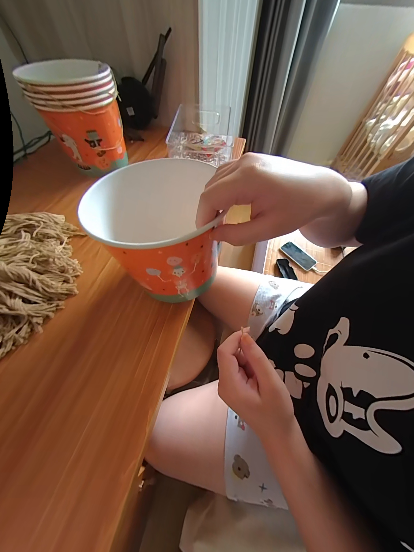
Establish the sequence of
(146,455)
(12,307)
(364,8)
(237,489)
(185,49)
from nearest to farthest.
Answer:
(12,307) < (237,489) < (146,455) < (185,49) < (364,8)

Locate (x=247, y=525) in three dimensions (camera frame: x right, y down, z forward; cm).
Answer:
(7.5, 45.9, 34.6)

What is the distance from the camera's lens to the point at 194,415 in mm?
401

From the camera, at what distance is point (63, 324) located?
0.265 meters

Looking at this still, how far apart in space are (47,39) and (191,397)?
98.0 centimetres

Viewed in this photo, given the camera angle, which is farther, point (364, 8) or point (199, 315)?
point (364, 8)

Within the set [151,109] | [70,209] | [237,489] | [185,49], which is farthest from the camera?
[151,109]

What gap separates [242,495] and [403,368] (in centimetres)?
36.5

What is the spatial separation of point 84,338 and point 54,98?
1.364 ft

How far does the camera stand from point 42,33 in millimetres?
486

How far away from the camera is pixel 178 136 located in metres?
0.572

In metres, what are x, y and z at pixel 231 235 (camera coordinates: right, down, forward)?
(0.023, -0.039, 0.180)

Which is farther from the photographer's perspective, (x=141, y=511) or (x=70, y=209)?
(x=141, y=511)

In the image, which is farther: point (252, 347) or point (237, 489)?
point (237, 489)

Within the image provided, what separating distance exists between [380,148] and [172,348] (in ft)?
5.039

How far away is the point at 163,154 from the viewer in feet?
1.684

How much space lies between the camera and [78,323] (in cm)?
26.9

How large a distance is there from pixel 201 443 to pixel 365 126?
1.943 meters

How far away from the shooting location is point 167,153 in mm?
513

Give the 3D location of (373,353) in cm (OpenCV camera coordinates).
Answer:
(17.4, 8.1, 19.7)

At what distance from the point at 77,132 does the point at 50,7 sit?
0.377 meters

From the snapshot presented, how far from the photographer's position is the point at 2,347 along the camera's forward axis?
0.242 meters

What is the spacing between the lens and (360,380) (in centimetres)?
19.7
